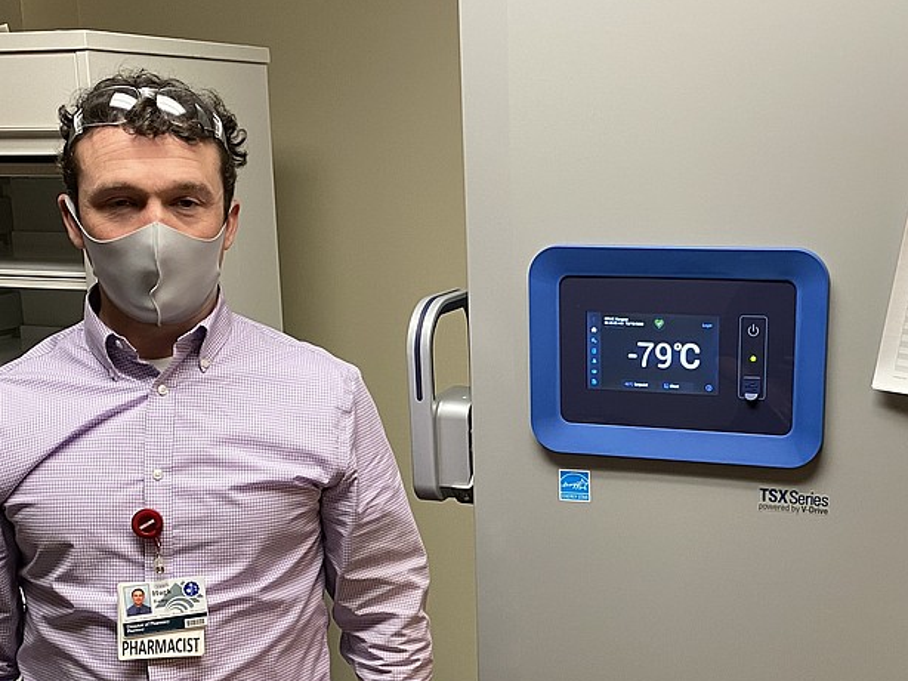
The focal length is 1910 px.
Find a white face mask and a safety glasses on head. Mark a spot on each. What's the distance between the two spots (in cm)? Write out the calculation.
White face mask: pixel (156, 271), depth ≈ 185.2 cm
Safety glasses on head: pixel (132, 99), depth ≈ 186.9 cm
Offset across the image ≈ 17.1 cm
Depth offset = 186.9 − 185.2 = 1.7 cm
Distance = √(offset across the image² + depth offset²) = √(17.1² + 1.7²) = 17.2 cm
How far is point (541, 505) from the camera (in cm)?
187.4
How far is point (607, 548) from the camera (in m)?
1.86
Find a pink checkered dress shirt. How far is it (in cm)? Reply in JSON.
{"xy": [231, 530], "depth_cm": 187.8}
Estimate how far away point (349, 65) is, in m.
2.72
